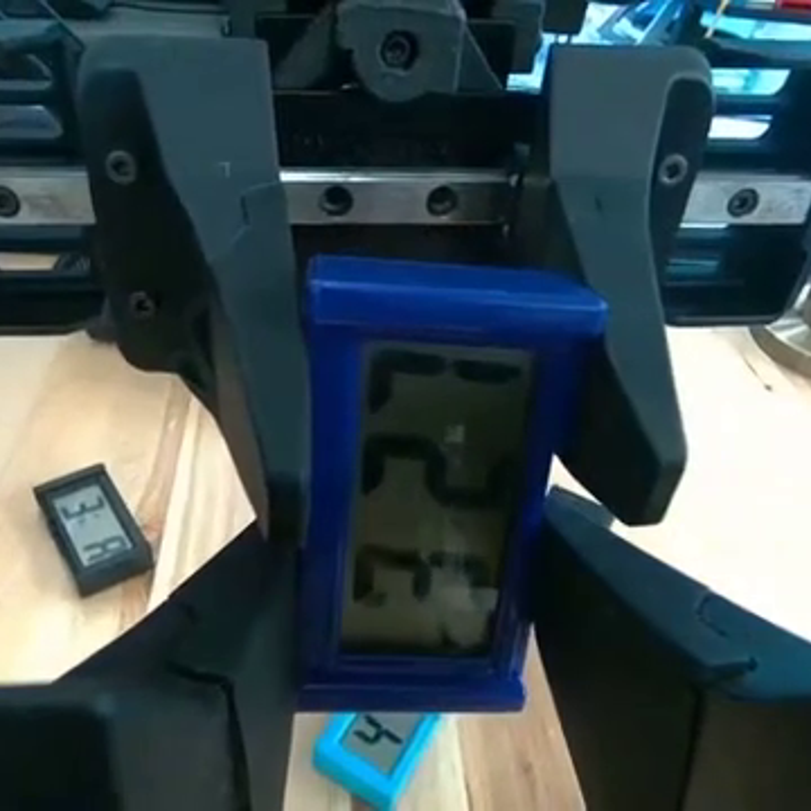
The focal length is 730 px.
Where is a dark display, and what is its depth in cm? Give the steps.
Position in the image: (444, 393)
Edge pixels: (353, 494), (515, 508)
Apparent size = √((515 - 353)² + (508 - 494)²) = 163 px
Real size ≈ 2.0 cm
Distance = focal length × real size / apparent size = 730 × 2.0 / 163 = 9.0 cm
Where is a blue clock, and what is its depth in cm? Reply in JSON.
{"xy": [449, 345], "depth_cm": 8.4}
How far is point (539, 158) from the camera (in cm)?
11.7
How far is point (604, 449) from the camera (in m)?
0.086
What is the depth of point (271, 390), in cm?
8.4
